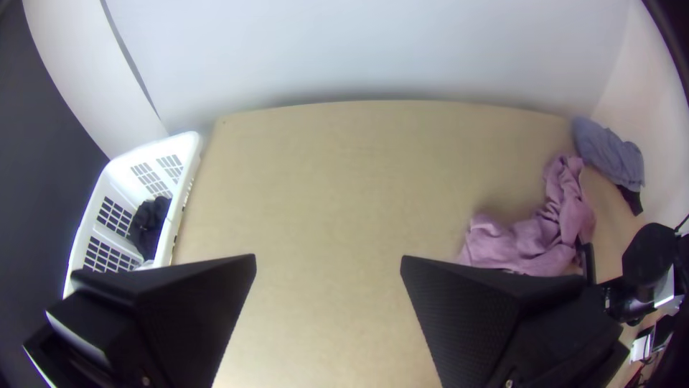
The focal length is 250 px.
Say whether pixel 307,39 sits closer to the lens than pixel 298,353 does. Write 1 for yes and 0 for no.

0

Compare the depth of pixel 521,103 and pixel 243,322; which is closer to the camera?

Looks like pixel 243,322.

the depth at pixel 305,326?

The camera is 27.2 cm from pixel 305,326.

